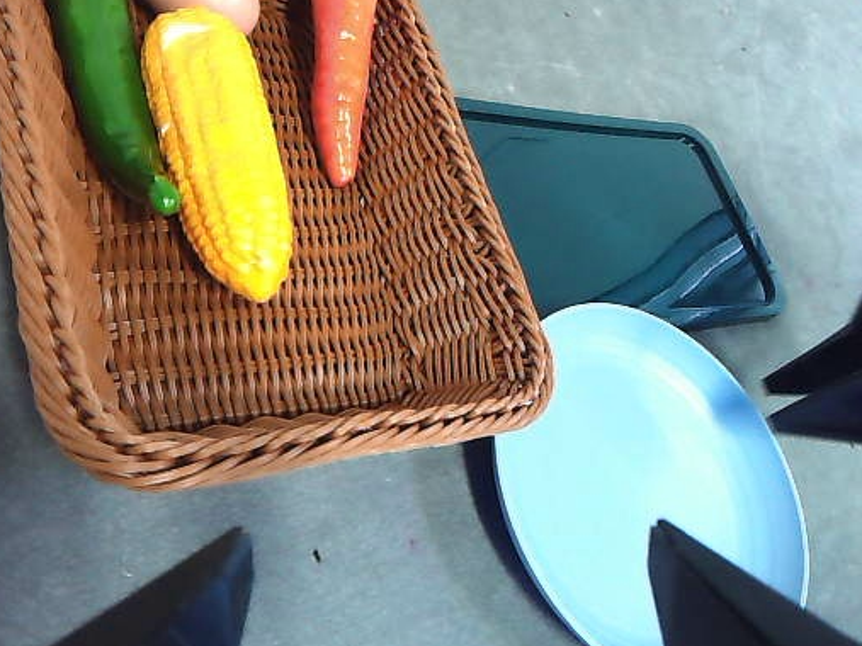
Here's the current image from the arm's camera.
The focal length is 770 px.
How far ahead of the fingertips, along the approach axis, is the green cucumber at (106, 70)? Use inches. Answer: It's 9.0 inches.
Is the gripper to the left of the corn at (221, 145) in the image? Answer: Nope
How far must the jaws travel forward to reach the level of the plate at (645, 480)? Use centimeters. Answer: 26.4 centimeters from the fingertips.
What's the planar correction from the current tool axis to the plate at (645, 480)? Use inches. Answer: Shift 4.0 inches right and 5.4 inches down.
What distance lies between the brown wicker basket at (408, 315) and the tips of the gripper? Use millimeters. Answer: 248 millimeters from the fingertips.
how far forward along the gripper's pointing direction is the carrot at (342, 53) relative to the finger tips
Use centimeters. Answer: The carrot at (342, 53) is 29.6 centimeters ahead.
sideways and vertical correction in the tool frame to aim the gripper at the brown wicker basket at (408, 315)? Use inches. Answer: It's 0.9 inches left and 1.5 inches down.
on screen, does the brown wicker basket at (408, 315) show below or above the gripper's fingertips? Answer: The brown wicker basket at (408, 315) appears above the gripper's fingertips in the shot.
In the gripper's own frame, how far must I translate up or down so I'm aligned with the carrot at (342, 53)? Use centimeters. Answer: Move 7.9 centimeters up.
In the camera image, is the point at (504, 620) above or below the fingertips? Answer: In the camera image, the point at (504, 620) is below the fingertips.
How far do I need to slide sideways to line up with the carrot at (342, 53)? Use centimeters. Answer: Best guess: 5.4 centimeters left.
